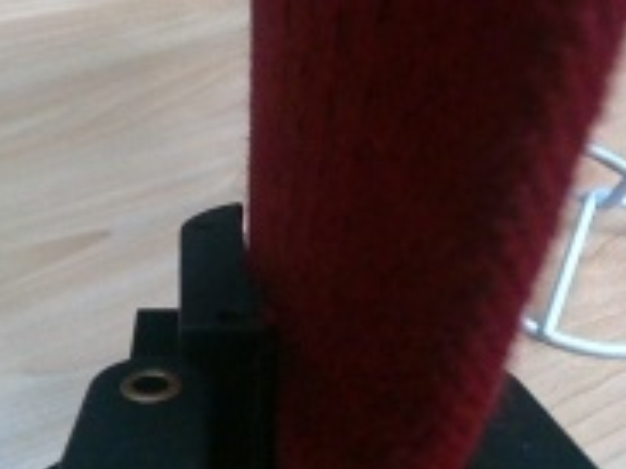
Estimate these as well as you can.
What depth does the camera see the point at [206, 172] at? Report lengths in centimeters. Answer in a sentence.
The scene depth at the point at [206, 172] is 35.3 cm.
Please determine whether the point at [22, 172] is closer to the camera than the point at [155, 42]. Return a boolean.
true
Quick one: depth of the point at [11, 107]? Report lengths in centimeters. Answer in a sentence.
From where the picture was taken, the point at [11, 107] is about 35.2 cm away.
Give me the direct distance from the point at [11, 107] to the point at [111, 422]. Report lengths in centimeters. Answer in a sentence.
The real-world distance between the point at [11, 107] and the point at [111, 422] is approximately 32.4 cm.
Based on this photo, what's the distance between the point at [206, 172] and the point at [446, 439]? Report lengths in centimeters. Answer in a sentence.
The actual distance between the point at [206, 172] and the point at [446, 439] is close to 29.7 cm.
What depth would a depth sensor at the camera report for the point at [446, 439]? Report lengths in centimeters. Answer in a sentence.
The distance between the lens and the point at [446, 439] is 6.6 cm.
